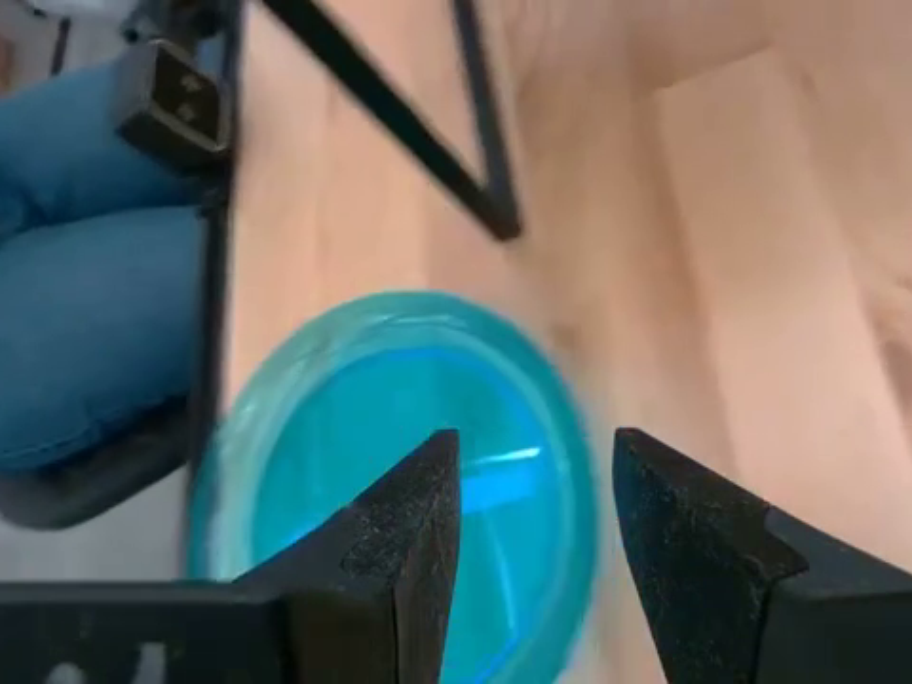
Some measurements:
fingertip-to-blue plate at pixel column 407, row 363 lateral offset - 1.6 inches left.
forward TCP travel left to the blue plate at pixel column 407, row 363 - 4.5 inches.
